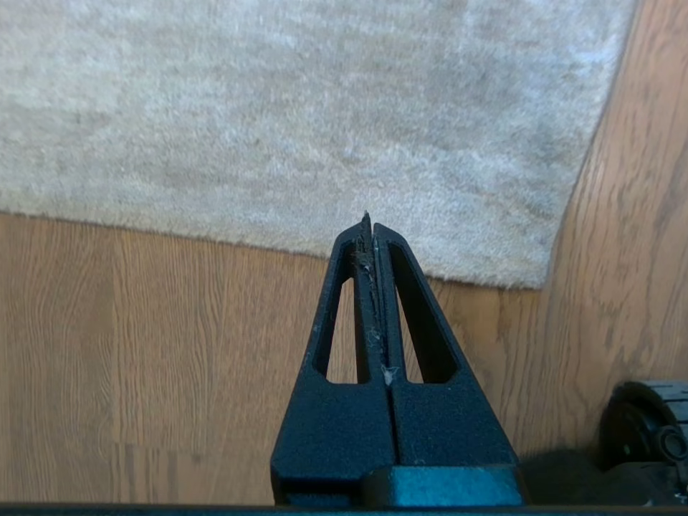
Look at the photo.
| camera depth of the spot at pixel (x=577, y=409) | 22 in |
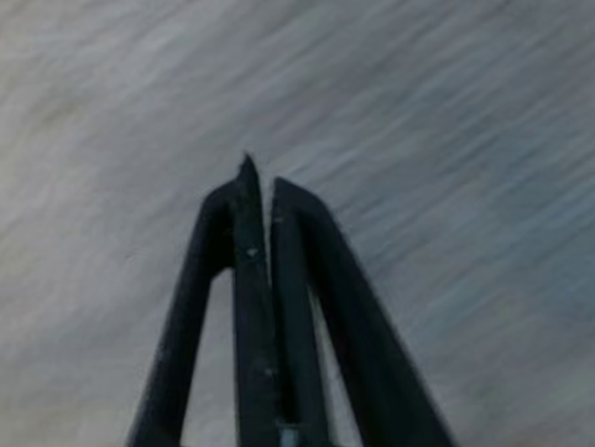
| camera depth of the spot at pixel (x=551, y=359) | 10 in |
